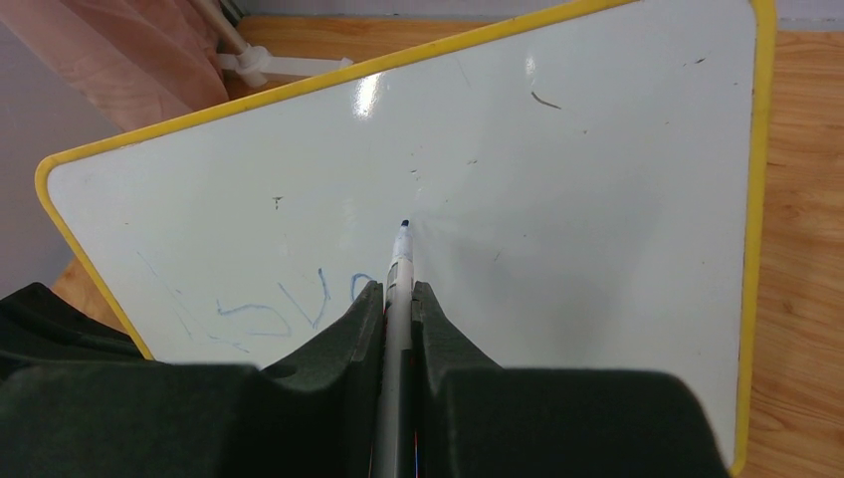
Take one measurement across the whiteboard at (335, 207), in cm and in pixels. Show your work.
Actual span ≈ 33.8 cm
Edge pixels: (46, 190), (744, 232)
Span in the image = √((744 - 46)² + (232 - 190)²) = 699 px
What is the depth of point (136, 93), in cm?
33.2
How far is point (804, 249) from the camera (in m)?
0.307
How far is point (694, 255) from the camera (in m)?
0.183
